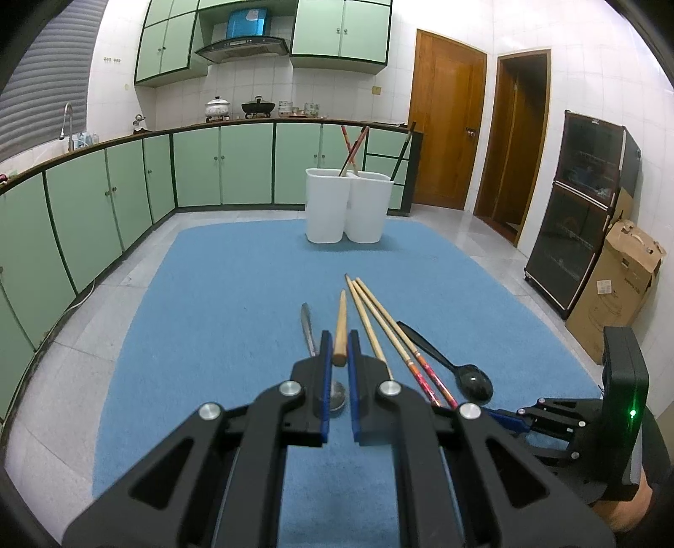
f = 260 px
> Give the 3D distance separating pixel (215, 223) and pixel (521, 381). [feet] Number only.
6.9
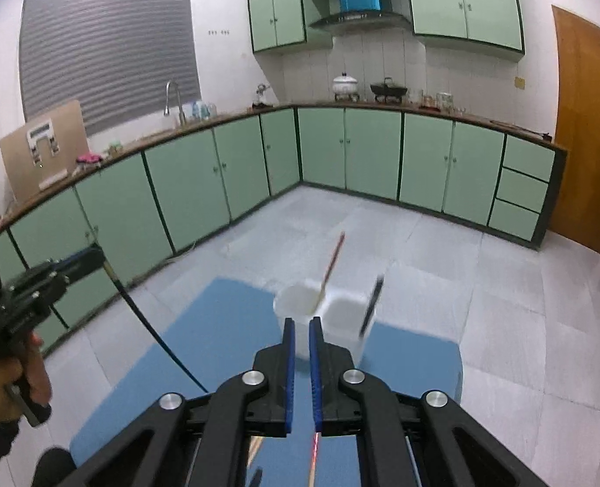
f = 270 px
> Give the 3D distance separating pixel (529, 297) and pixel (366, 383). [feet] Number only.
5.5
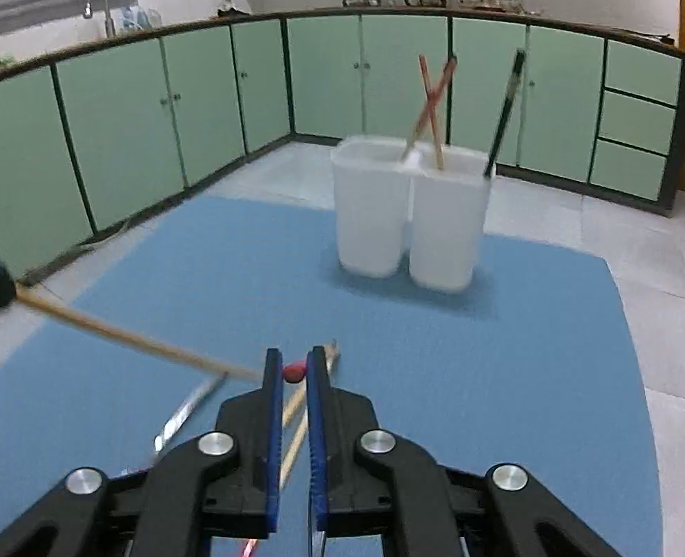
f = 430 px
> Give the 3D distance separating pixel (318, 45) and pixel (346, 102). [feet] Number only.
1.2
